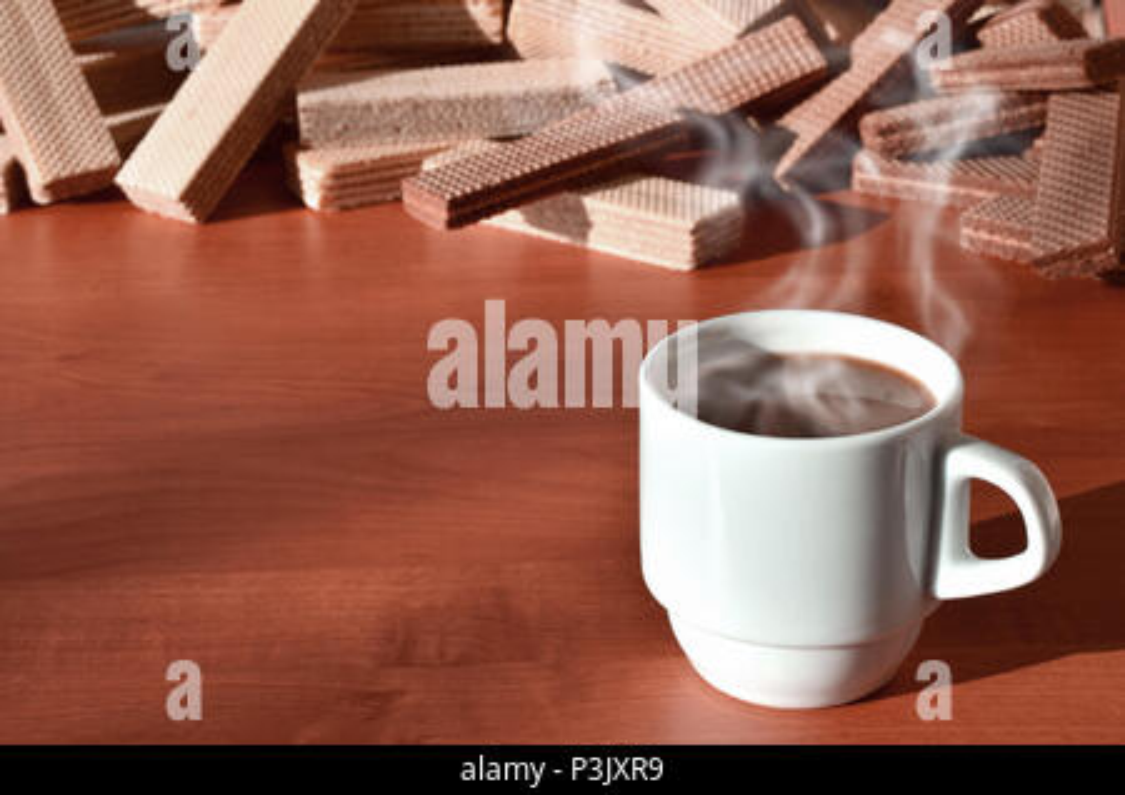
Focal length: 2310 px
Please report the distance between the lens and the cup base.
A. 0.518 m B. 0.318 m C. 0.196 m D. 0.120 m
A
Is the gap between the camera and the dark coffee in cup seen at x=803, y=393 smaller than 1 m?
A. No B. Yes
B
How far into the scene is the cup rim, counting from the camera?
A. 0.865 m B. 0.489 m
B
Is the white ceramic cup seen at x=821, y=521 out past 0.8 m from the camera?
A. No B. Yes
A
